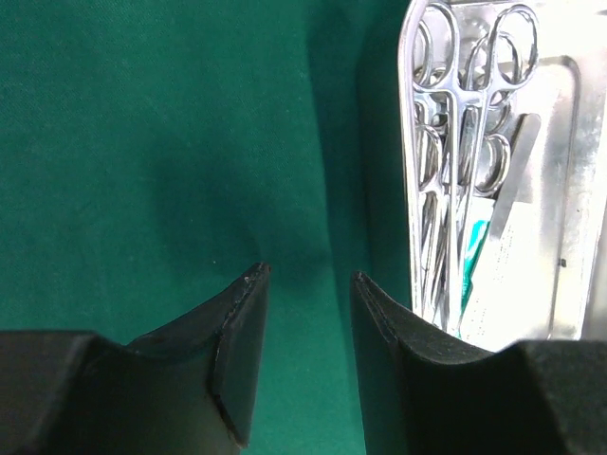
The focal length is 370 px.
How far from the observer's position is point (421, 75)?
14.6 centimetres

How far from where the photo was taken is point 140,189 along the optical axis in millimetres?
128

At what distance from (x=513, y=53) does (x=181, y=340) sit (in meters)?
0.17

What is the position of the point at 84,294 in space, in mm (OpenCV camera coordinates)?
(-80, 23, 131)

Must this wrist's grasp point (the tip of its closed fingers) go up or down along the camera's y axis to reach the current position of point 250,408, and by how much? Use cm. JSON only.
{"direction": "down", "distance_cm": 3.6}

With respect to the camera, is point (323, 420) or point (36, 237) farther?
point (323, 420)

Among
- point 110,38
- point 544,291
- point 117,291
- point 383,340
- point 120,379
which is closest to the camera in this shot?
point 120,379

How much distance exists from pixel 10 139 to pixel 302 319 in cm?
12.3

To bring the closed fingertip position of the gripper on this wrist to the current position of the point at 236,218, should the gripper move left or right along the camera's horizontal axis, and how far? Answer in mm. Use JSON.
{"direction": "left", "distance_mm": 27}

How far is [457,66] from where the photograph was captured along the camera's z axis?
14.3cm

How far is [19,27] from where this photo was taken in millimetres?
104

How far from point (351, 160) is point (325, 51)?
42 millimetres

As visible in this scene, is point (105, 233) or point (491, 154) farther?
point (491, 154)

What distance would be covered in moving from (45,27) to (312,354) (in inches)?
6.12

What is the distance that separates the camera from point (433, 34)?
0.14 metres

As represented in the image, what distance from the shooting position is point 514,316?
8.32 inches

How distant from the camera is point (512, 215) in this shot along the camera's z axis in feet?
0.61

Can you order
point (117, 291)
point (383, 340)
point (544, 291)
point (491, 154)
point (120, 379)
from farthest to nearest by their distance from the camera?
point (544, 291) > point (491, 154) > point (117, 291) > point (383, 340) > point (120, 379)

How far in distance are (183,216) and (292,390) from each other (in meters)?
0.10

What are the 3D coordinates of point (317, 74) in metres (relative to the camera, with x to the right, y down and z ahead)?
(0.003, -0.058, 0.136)

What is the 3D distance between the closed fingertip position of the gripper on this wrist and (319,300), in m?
0.02

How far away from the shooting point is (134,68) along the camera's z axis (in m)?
0.12

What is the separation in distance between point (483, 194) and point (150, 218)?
14.5 cm

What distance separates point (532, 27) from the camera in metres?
0.15

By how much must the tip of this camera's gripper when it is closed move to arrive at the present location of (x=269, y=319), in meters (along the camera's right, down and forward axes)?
(-0.016, 0.020, 0.011)

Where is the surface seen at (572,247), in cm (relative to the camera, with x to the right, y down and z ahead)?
(15.1, 1.0, 21.0)

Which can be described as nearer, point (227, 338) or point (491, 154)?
point (227, 338)
